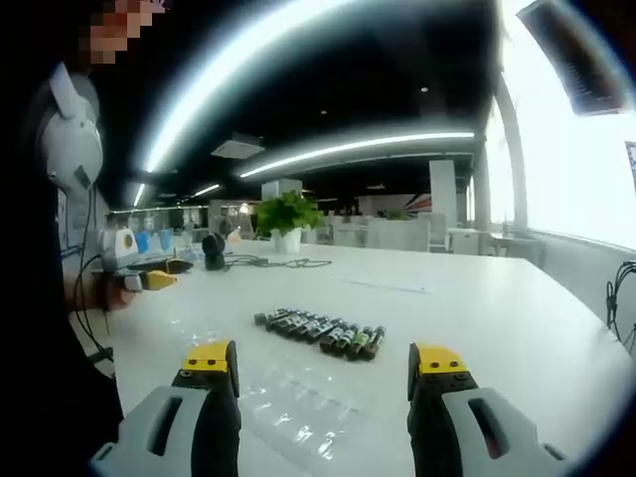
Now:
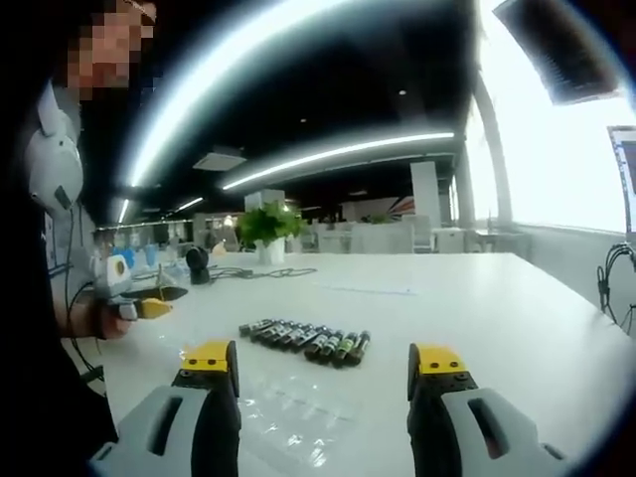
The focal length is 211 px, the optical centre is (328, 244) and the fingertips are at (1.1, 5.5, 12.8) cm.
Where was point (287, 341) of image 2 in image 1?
[303, 332]
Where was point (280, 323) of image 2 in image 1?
[296, 313]
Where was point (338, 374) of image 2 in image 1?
[352, 367]
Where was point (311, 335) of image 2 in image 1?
[327, 327]
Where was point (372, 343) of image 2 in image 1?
[386, 339]
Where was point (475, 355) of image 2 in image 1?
[484, 357]
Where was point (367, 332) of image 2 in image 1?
[382, 328]
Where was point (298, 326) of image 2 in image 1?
[314, 317]
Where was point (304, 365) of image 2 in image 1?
[319, 356]
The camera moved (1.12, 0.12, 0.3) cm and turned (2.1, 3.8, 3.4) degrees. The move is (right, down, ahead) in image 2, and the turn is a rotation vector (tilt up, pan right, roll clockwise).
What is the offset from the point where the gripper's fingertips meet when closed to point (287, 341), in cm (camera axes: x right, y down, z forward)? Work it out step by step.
In image 1: (303, 332)
Lens distortion: small
With the camera's turn undone = (303, 332) rotated by (-2.1, -3.8, -3.4) degrees = (294, 344)
Shift in x = 294 − 287 = 7 px, too small to triangulate
Estimated depth ≈ 27.7 cm
Right of the camera ≈ -5.9 cm
Down from the camera ≈ 14.0 cm
Offset = (right, down, depth) − fingertips = (-5.9, 14.0, 27.7) − (1.1, 5.5, 12.8) = (-7.0, 8.5, 14.9) cm
If I closed now, would that point be between the fingertips? no
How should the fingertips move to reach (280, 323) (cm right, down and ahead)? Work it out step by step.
In image 1: (296, 313)
Lens distortion: small
With the camera's turn undone = (296, 313) rotated by (-2.1, -3.8, -3.4) degrees = (286, 325)
Shift in x = 286 − 280 = 6 px, too small to triangulate
Estimated depth ≈ 33.5 cm
Right of the camera ≈ -8.2 cm
Down from the camera ≈ 13.5 cm
Offset = (right, down, depth) − fingertips = (-8.2, 13.5, 33.5) − (1.1, 5.5, 12.8) = (-9.3, 8.0, 20.7) cm
If I closed now, would that point be between the fingertips? no
